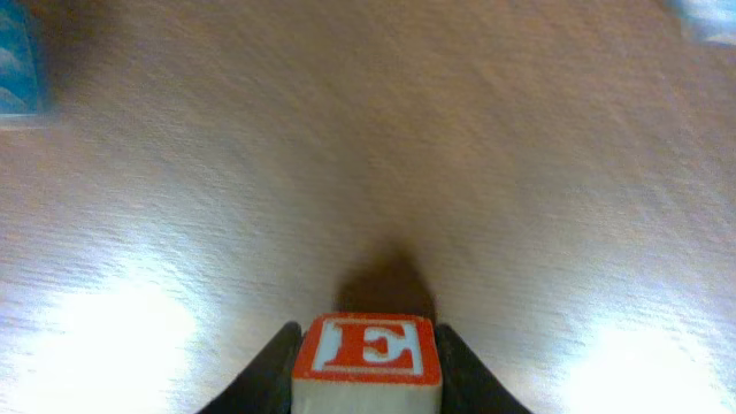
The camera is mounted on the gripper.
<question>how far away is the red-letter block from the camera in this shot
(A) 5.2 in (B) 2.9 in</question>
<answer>B</answer>
